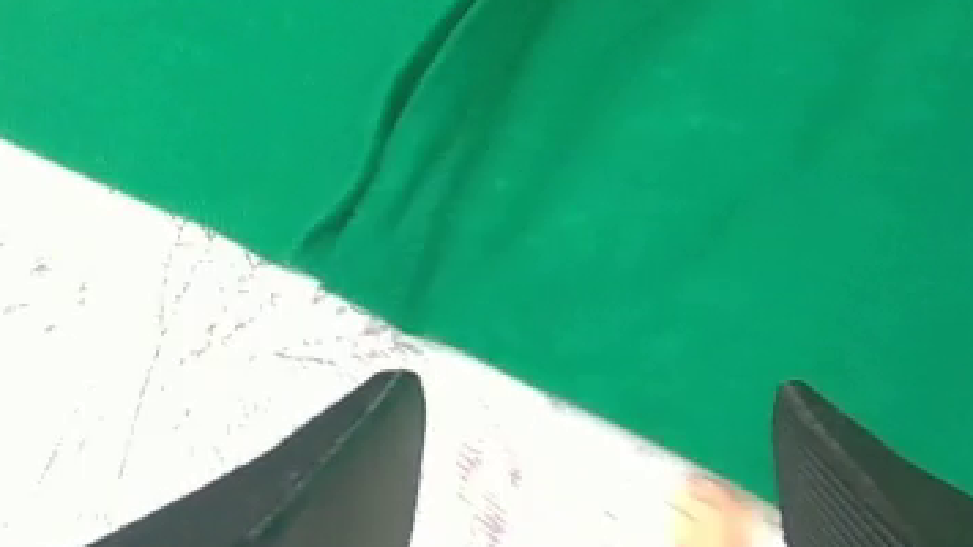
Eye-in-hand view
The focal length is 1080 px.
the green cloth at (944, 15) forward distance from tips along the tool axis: 98 millimetres
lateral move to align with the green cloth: 71 millimetres right
